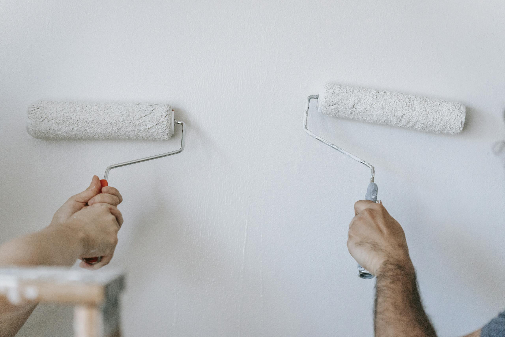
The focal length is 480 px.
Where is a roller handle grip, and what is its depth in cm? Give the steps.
Location: (373, 198)
Endpoints: (363, 277), (372, 182)
Size in the image = √((372 − 363)² + (277 − 182)²) = 95 px
Physical size ≈ 15.0 cm
Depth = focal length × physical size / size in the image = 480 × 15.0 / 95 = 75.8 cm
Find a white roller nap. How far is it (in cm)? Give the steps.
Location: (99, 120)
Endpoints: (26, 119), (172, 122)
Size in the image = √((172 − 26)² + (122 − 119)²) = 146 px
Physical size ≈ 22.8 cm
Depth = focal length × physical size / size in the image = 480 × 22.8 / 146 = 75.0 cm
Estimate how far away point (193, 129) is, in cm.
80.2
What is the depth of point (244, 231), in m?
0.818
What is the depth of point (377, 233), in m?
0.716
